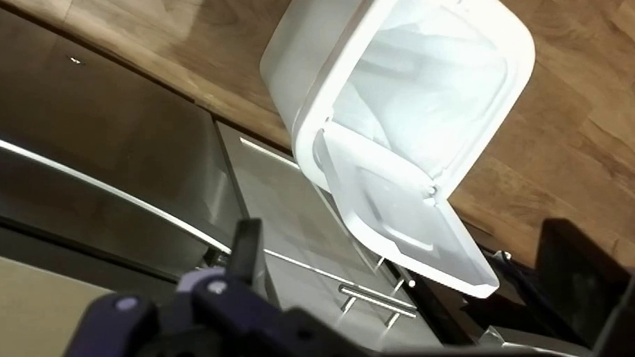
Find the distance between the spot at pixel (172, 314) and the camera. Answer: approximately 0.112m
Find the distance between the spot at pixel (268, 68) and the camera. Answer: approximately 1.224m
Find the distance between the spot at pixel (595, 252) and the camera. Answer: approximately 0.135m
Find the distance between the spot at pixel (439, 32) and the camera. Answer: approximately 0.943m
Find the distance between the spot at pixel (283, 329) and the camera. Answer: approximately 0.092m
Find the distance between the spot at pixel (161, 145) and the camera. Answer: approximately 0.869m
